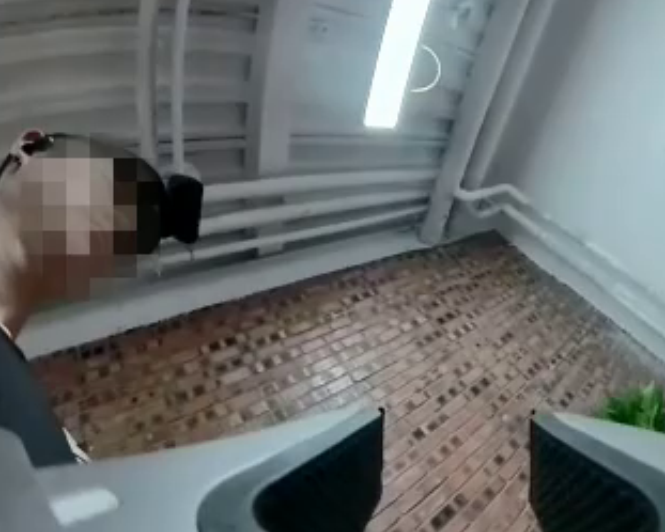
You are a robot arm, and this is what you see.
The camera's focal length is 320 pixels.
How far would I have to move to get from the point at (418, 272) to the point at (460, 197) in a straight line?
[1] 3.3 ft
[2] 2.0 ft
2
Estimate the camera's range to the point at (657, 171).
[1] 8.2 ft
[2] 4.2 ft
2
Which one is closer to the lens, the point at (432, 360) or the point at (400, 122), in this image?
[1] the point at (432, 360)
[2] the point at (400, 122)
1
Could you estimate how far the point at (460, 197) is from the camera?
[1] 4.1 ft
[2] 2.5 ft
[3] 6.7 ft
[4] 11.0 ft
3
